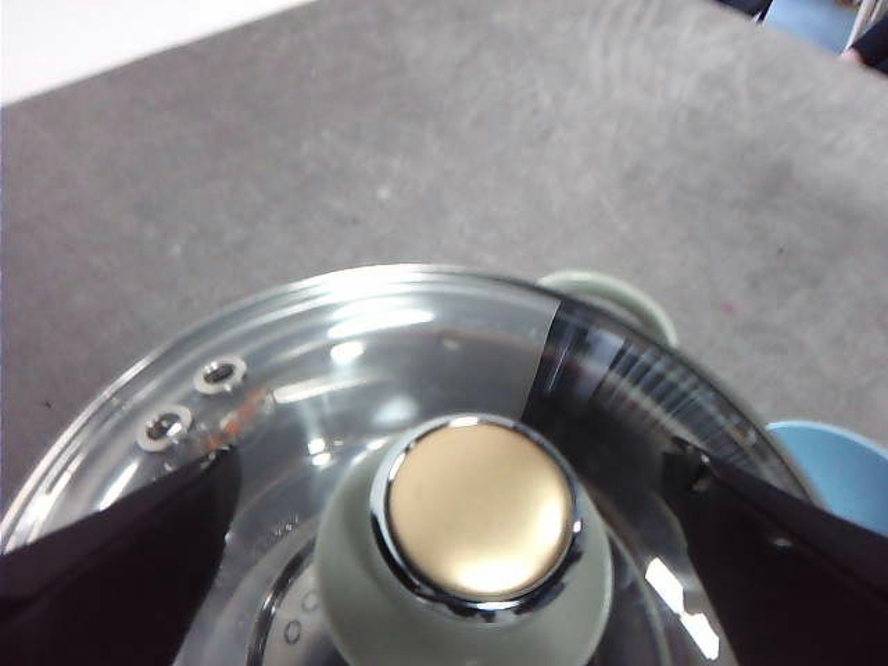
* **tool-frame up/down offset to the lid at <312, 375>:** Down 2.1 centimetres
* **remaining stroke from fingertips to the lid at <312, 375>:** 9.2 centimetres
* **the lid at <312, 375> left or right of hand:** Left
